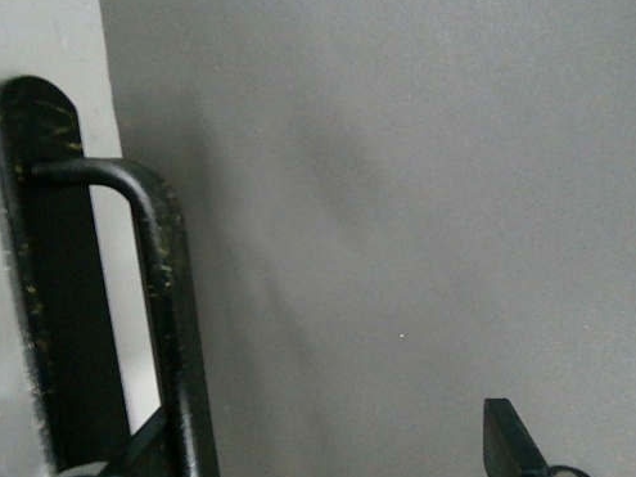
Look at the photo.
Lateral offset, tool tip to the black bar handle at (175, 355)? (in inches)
1.8 in to the left
